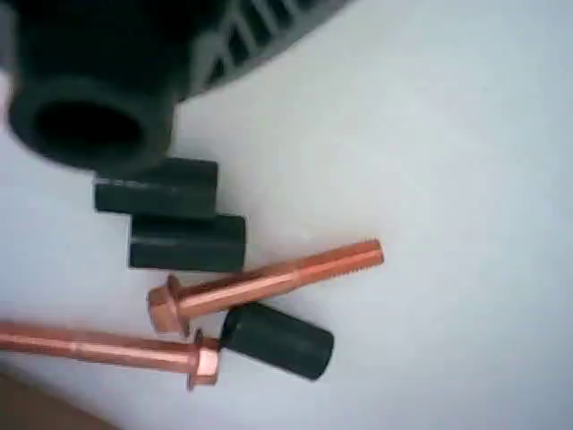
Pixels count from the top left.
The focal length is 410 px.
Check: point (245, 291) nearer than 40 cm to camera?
yes
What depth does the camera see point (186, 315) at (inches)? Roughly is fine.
10 in
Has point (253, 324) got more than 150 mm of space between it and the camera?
yes
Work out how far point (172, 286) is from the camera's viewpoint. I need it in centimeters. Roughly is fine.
27 cm
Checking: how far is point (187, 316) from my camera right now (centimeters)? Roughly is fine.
26 cm
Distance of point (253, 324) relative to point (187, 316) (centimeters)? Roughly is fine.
4 cm
